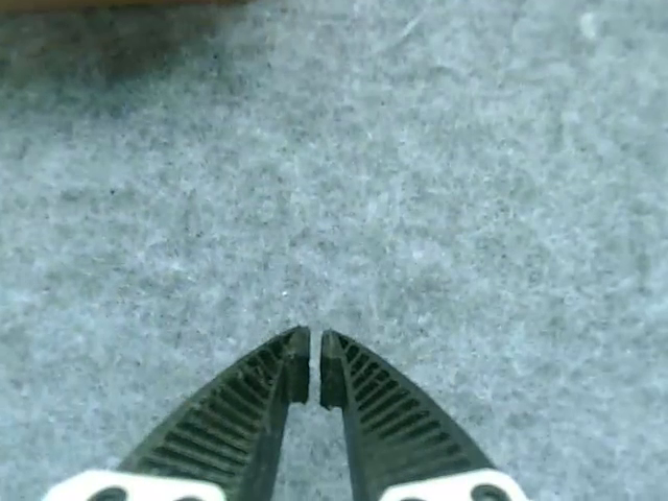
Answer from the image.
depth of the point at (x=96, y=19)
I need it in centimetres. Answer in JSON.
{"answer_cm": 16.7}
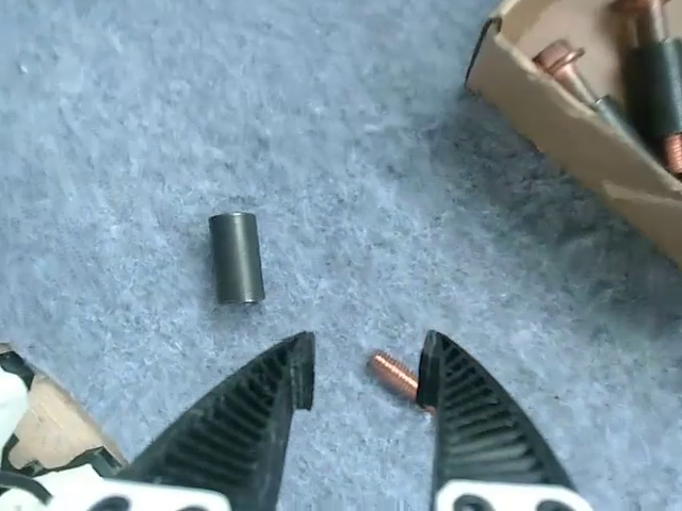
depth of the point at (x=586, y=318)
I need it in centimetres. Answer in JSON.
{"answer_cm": 18.5}
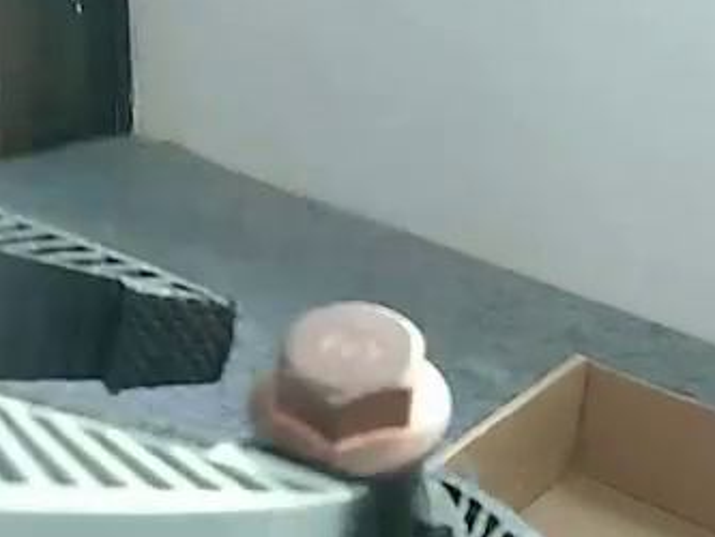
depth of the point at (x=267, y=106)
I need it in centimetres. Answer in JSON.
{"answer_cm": 69.9}
